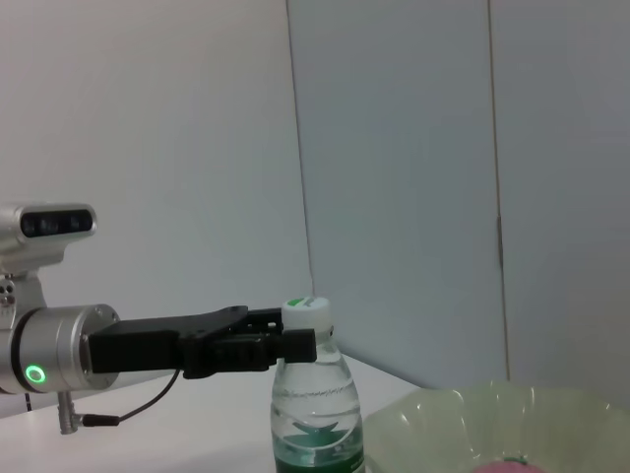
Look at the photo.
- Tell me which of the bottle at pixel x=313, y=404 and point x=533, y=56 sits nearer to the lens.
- the bottle at pixel x=313, y=404
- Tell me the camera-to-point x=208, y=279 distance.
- roughly 32.7 in
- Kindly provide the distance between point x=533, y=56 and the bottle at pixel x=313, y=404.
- roughly 13.2 in
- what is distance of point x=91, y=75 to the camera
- roughly 28.9 in
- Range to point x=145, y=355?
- roughly 14.8 in
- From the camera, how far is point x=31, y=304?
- roughly 15.9 in
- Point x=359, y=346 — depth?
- roughly 32.0 in
